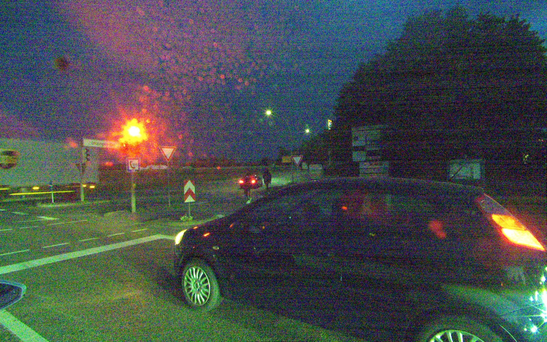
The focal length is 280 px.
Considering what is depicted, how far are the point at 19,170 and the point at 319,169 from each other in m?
23.3

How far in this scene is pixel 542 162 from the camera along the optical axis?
92.5 ft

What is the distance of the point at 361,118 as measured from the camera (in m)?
25.1

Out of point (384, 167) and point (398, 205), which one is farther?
point (384, 167)

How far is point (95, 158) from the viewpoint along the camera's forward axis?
21.9 m

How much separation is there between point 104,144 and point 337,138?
19.9 m

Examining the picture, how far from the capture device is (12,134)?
57.9 ft

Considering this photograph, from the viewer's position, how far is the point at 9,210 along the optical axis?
531 inches

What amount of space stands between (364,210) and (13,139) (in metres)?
23.0

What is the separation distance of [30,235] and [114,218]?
3.14 m

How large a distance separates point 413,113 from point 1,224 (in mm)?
24752

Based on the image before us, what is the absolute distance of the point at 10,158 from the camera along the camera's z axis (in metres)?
17.4

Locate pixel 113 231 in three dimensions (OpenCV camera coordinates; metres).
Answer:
(-4.57, 1.51, 7.97)

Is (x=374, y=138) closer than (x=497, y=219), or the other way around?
(x=497, y=219)

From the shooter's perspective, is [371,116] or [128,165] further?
[371,116]

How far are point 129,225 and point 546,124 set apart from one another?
25.8 m

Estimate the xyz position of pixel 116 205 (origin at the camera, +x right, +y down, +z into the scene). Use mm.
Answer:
(-8572, 1557, 15285)

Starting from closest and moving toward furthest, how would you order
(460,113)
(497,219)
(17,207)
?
1. (497,219)
2. (17,207)
3. (460,113)

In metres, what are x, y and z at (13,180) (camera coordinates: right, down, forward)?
(-16.31, 0.28, 17.52)

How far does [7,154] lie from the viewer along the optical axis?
17262 millimetres

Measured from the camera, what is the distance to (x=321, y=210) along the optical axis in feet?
9.41

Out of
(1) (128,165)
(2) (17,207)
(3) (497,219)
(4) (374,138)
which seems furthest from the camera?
(4) (374,138)

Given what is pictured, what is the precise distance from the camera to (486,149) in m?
20.5
